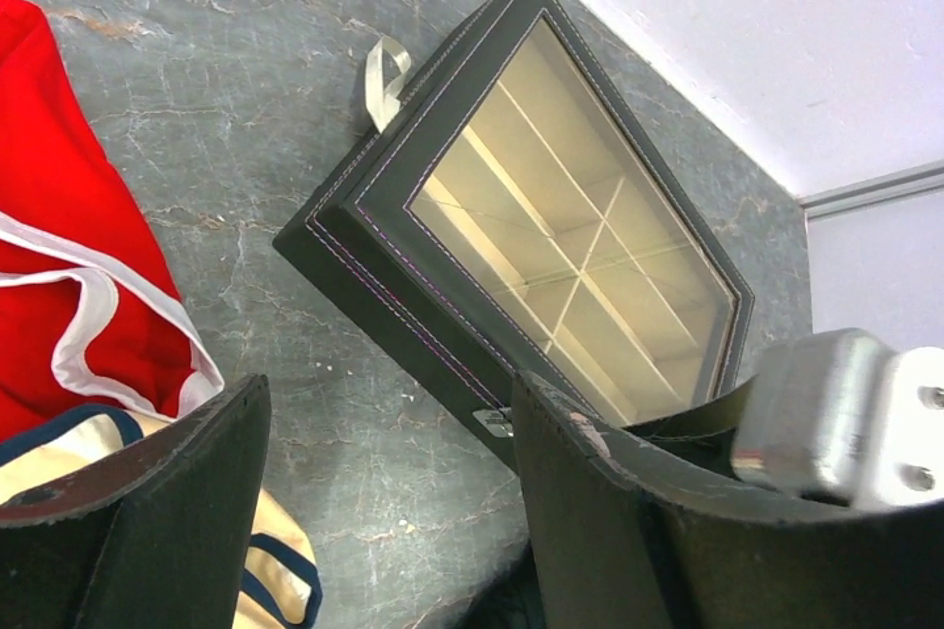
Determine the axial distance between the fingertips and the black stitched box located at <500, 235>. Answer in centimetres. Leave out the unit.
22.0
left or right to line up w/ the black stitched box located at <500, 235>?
right
